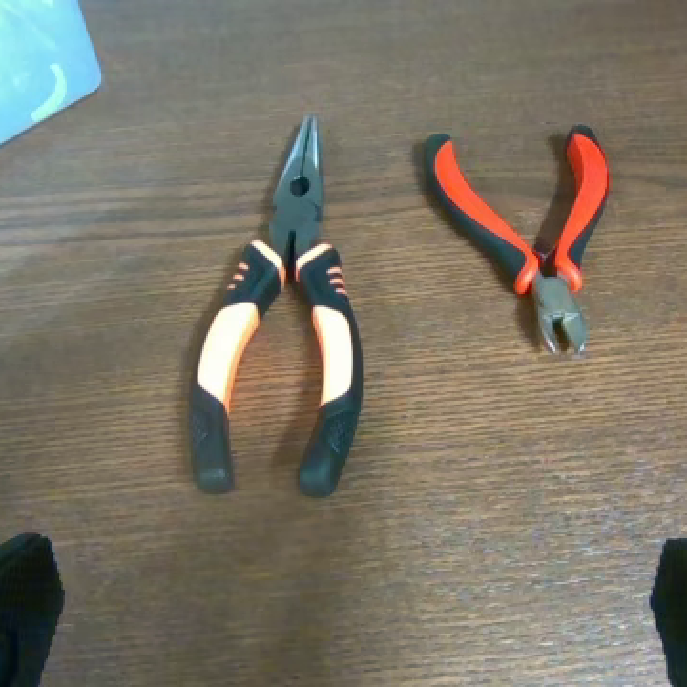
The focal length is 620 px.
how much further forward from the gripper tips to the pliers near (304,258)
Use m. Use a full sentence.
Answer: Along where the gripper points, the separation between its tips and the pliers near (304,258) is 0.143 m.
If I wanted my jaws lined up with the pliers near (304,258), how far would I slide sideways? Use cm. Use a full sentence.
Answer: Centering the tool tip on the pliers near (304,258) calls for a sideways translation of 1.9 cm to the left.
